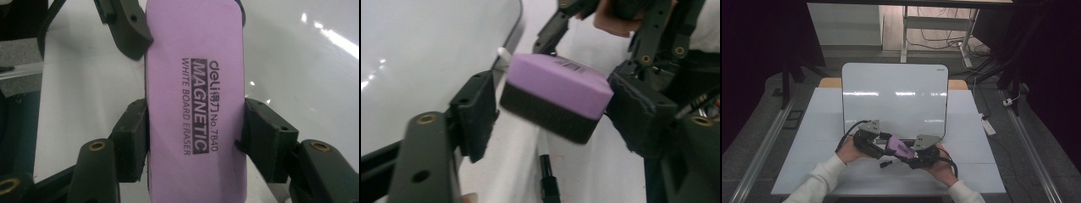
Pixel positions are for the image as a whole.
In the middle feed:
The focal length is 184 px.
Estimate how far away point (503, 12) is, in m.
0.24
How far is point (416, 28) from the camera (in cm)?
14.3
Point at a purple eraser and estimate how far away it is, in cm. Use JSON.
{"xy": [557, 89], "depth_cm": 9.6}
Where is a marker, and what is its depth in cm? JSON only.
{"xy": [545, 169], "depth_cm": 17.5}
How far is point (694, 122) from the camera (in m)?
0.07
